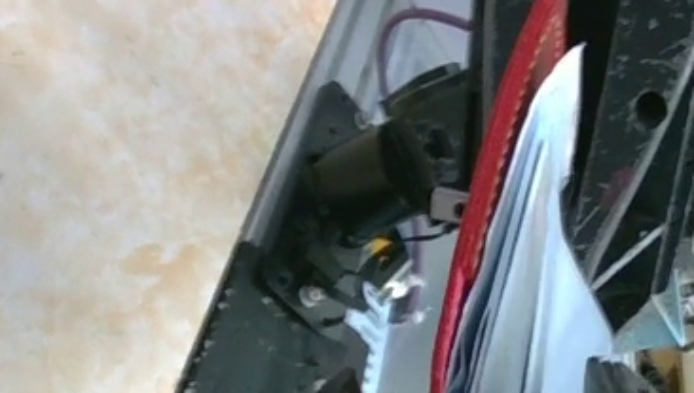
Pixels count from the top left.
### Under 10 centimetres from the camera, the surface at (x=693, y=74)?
no

